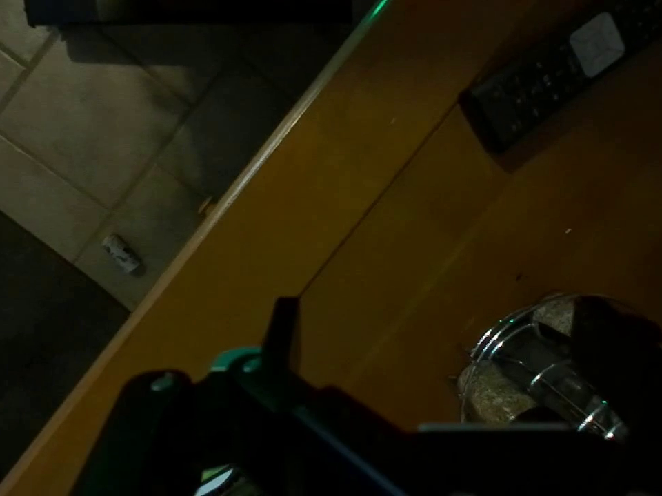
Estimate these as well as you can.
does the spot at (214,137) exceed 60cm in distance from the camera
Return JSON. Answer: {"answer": true}
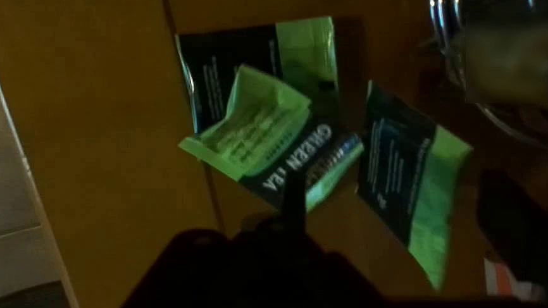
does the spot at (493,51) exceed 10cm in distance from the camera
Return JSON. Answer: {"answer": true}
